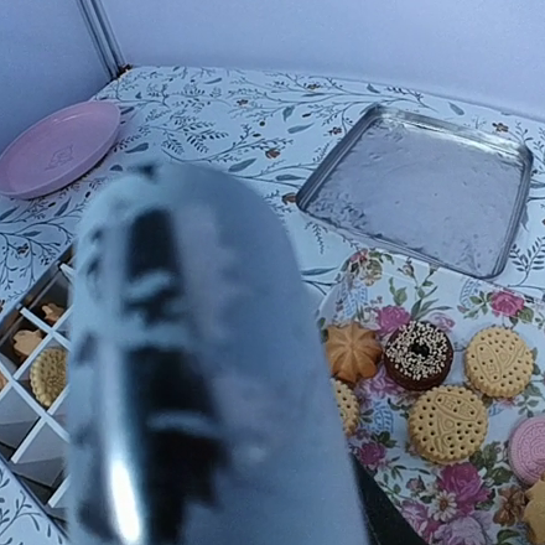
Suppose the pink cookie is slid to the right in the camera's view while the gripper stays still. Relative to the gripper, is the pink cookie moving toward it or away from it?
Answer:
Away from it
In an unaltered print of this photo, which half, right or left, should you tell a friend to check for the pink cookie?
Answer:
Right
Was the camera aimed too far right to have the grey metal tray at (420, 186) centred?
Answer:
No
